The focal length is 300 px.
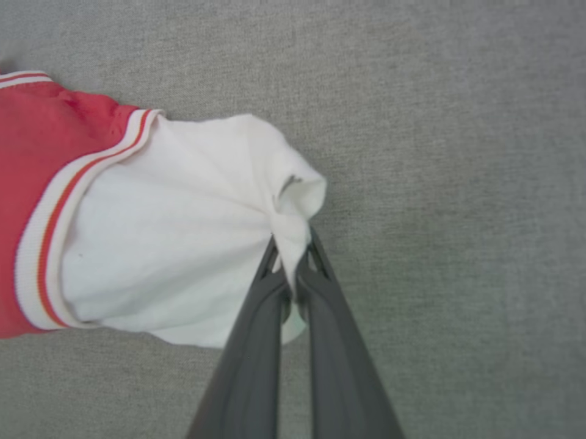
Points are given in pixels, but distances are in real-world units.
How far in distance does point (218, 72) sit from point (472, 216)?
0.14m

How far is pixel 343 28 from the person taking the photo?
14.4cm

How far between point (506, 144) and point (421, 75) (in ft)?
0.16

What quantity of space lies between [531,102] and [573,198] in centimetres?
4.3

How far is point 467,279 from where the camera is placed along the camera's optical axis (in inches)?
4.75

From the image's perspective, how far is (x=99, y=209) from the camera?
12.3cm

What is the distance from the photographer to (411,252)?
0.414ft

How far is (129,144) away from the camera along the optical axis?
143 mm

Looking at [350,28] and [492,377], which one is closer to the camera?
[492,377]

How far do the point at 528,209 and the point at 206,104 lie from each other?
0.15 m

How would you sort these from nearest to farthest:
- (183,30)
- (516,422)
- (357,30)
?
(516,422), (357,30), (183,30)

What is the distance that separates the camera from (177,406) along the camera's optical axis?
14.4cm

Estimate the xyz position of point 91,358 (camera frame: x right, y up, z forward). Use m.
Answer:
(-0.108, -0.075, 0.155)

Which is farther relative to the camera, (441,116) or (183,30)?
(183,30)

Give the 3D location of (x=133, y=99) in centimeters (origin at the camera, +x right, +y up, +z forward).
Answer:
(-8.9, 6.7, 16.2)

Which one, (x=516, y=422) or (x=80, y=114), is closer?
(x=516, y=422)

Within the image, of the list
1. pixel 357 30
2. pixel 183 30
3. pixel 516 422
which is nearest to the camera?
pixel 516 422

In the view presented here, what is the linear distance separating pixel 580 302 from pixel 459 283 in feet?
0.15

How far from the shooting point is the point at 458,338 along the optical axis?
4.72 inches

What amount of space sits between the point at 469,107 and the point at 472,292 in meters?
0.08

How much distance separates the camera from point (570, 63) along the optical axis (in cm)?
12.3

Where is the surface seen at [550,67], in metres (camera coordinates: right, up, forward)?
(0.112, 0.066, 0.124)

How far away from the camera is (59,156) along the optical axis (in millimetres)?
148
